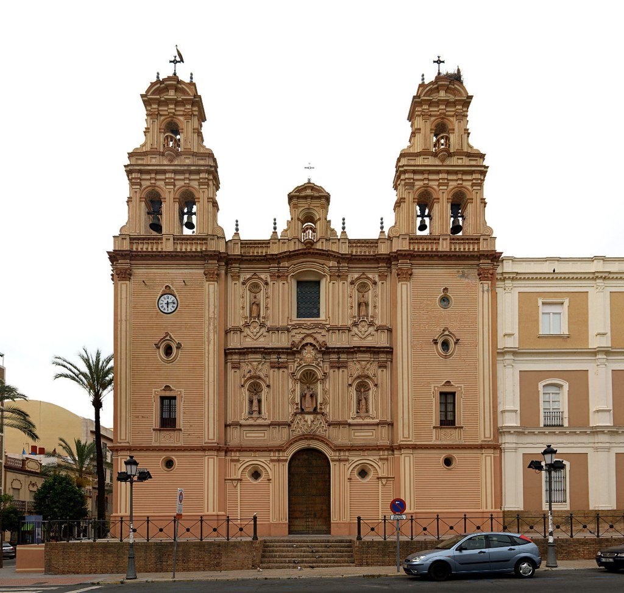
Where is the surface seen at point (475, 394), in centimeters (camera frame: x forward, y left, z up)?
(4012, -738, -443)

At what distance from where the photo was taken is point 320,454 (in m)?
40.2

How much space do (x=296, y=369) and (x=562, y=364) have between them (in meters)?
12.2

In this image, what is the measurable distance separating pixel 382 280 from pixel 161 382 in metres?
11.1

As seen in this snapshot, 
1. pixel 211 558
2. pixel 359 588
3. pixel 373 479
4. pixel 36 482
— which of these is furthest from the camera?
pixel 36 482

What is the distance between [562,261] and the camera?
41531mm

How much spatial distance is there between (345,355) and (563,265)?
1107 centimetres

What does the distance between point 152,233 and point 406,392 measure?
1400 centimetres

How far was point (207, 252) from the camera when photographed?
4066cm

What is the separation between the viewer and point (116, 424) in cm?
3972

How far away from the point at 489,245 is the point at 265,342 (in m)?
11.2

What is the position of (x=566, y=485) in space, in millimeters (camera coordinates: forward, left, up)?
(39781, -11379, -8449)

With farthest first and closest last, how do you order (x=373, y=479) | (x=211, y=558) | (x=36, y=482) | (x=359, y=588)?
(x=36, y=482), (x=373, y=479), (x=211, y=558), (x=359, y=588)

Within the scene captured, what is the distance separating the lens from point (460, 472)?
1554 inches

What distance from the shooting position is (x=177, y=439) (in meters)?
39.8

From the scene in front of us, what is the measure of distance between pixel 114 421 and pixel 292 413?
798 centimetres

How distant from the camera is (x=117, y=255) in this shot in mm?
40812

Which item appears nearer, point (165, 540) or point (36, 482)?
point (165, 540)

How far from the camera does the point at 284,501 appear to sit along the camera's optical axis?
39375 mm

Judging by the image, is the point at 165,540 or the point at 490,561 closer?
the point at 490,561

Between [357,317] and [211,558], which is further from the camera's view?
[357,317]

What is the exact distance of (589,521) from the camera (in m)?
39.2

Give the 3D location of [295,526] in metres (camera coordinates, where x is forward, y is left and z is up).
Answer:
(39.53, 0.72, -10.21)
